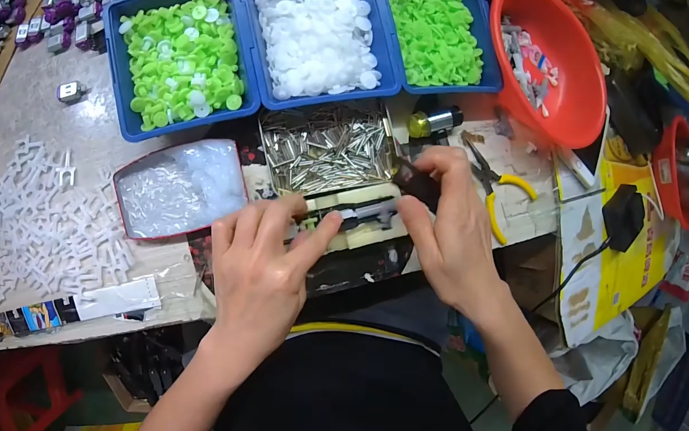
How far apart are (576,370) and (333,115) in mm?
850

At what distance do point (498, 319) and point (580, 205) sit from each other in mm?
264

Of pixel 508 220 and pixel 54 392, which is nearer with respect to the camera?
pixel 508 220

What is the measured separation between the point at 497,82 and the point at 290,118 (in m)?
0.216

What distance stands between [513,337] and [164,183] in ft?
1.142

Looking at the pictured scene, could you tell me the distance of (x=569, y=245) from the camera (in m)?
0.399

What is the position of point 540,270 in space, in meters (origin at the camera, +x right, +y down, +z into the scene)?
(0.337, 0.081, 0.509)

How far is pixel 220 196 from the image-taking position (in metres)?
0.291

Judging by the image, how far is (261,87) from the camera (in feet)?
0.855

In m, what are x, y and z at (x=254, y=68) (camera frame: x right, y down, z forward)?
(-0.067, -0.121, 0.256)

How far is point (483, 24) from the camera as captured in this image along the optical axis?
0.979ft

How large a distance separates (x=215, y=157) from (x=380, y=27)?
19.0cm

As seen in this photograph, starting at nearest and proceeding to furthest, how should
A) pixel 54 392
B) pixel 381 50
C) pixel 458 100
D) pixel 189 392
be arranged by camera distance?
pixel 189 392 < pixel 381 50 < pixel 458 100 < pixel 54 392

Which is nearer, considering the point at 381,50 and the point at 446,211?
the point at 446,211

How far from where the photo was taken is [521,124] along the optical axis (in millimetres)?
377

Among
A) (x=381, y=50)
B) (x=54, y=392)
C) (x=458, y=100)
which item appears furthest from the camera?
(x=54, y=392)

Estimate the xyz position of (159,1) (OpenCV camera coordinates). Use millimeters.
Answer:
(-151, -200, 232)

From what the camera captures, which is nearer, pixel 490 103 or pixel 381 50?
pixel 381 50

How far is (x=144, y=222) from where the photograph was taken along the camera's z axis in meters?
0.288

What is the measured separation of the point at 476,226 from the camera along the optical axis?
25.1 cm

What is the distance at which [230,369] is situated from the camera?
236mm

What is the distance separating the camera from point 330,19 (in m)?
0.272

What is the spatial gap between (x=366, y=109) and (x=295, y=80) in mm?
73
